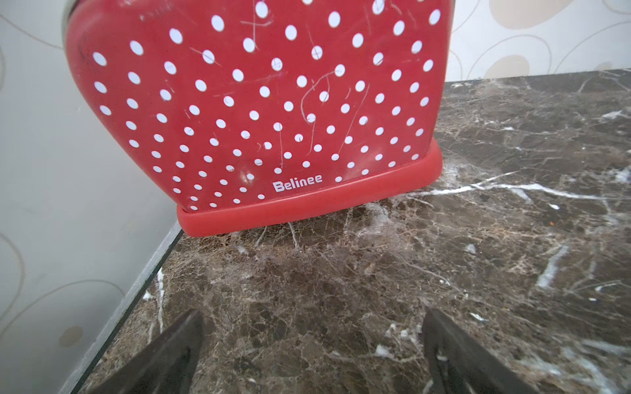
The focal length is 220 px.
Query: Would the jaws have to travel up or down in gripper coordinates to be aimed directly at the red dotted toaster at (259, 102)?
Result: up
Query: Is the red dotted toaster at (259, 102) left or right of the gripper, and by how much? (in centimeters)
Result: left: 3.4 cm
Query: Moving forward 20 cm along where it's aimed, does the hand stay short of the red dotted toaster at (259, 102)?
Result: no
